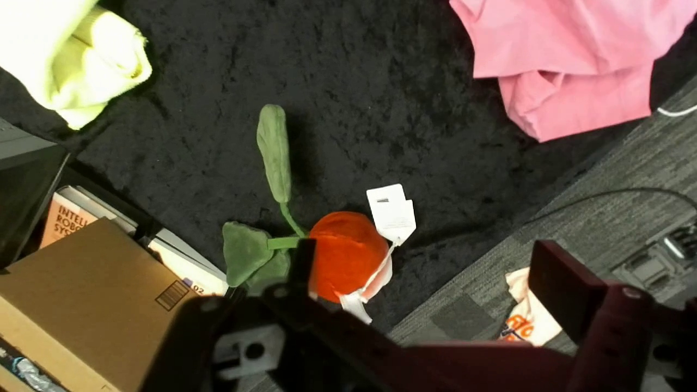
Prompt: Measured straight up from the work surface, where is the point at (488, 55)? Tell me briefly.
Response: Relative to the work surface, the height of the point at (488, 55) is 2.4 cm.

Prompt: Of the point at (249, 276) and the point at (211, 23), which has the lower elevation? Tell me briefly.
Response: Of the point at (249, 276) and the point at (211, 23), the point at (211, 23) is lower.

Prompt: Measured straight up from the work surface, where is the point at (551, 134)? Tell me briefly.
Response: Relative to the work surface, the height of the point at (551, 134) is 1.6 cm.

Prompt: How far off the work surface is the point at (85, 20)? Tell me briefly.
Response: Measured up from the work surface, the point at (85, 20) is at 2.7 cm.

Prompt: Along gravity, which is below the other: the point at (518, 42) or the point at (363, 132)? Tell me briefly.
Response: Of the point at (518, 42) and the point at (363, 132), the point at (363, 132) is lower.

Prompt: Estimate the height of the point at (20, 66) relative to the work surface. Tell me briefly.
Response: The point at (20, 66) is 5.5 cm above the work surface.

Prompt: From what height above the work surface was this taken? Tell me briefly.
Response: The lens's height over the work surface is 34.3 cm.

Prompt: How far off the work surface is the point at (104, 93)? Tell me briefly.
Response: Relative to the work surface, the height of the point at (104, 93) is 1.9 cm.

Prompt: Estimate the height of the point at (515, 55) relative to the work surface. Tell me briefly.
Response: The point at (515, 55) is 2.8 cm above the work surface.

